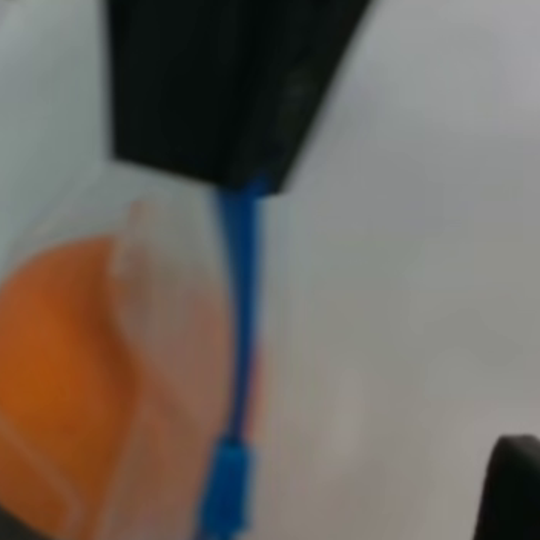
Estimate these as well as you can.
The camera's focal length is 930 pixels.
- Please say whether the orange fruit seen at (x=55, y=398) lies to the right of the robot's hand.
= no
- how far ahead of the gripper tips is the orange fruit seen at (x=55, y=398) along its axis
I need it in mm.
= 108
